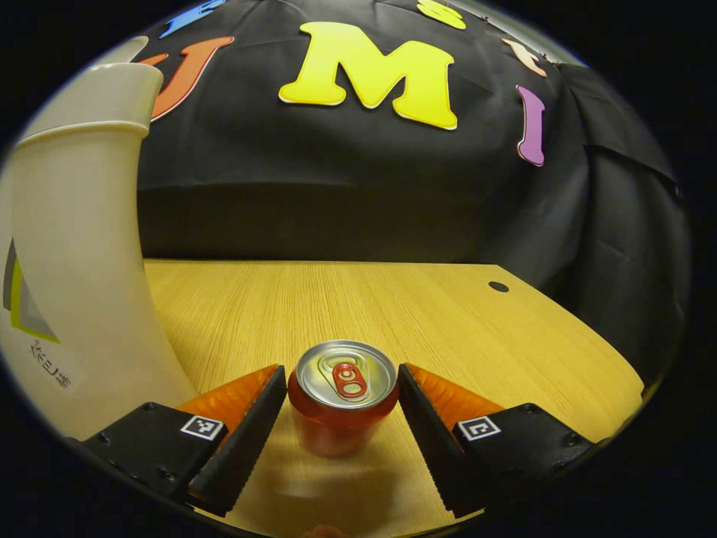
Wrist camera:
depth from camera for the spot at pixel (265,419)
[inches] 3.5 in
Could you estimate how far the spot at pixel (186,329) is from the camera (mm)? 253 mm
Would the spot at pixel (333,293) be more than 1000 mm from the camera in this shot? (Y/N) N
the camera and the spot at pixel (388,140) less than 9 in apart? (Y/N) N
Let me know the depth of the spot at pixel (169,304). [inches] 11.4 in
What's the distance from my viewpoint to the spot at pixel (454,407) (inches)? 3.4 in
